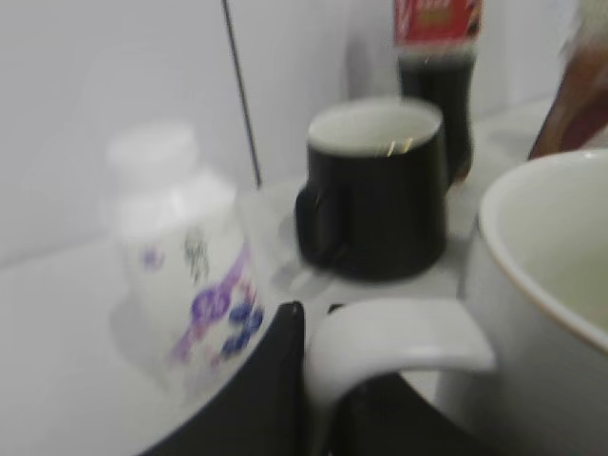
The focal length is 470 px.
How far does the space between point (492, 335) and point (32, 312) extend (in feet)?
1.01

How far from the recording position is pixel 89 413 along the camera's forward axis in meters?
0.23

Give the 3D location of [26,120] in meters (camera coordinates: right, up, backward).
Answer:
(-0.187, 0.062, -0.318)

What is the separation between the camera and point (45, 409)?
23.5 centimetres

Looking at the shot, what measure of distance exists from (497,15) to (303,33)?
0.664ft

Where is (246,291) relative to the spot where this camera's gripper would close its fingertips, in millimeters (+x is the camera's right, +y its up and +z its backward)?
(-30, -2, -103)

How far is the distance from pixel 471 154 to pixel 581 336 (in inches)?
12.99

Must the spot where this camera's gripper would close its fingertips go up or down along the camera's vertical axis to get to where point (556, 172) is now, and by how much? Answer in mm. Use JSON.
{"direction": "up", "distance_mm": 44}

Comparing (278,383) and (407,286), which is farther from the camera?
(407,286)

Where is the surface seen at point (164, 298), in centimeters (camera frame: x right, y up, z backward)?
(-6.0, -3.7, -20.1)

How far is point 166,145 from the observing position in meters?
0.20

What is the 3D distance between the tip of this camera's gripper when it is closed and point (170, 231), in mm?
96

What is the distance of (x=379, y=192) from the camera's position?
25.5cm

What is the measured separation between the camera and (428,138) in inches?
10.11

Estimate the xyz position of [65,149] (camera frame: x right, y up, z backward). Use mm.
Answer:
(-171, 45, -337)

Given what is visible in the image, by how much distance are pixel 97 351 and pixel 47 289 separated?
87 mm

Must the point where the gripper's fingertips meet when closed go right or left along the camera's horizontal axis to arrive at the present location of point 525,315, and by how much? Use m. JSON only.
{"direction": "right", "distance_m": 0.029}

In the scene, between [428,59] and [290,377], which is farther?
[428,59]

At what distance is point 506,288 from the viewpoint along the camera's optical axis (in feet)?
0.23

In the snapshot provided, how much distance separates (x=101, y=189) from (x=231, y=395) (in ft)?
1.06

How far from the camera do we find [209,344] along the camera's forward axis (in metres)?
0.22

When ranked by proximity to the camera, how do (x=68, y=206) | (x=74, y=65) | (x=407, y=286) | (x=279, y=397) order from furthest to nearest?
(x=68, y=206) → (x=74, y=65) → (x=407, y=286) → (x=279, y=397)

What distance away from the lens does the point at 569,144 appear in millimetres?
205

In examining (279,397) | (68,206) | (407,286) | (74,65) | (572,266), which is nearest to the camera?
(279,397)

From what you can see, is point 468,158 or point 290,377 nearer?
point 290,377

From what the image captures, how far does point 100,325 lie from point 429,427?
0.26m

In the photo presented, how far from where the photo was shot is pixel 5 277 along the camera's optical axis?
1.121 ft
